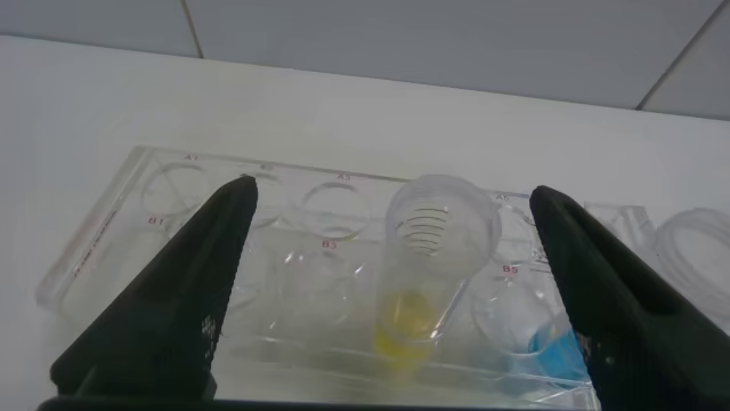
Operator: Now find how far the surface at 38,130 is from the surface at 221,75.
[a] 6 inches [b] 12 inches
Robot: [a] 6 inches
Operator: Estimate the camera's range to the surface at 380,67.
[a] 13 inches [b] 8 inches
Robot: [a] 13 inches
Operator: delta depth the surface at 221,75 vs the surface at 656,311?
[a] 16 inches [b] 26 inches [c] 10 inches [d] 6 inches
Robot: [c] 10 inches
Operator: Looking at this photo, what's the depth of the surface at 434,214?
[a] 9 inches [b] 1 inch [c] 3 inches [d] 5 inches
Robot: [d] 5 inches
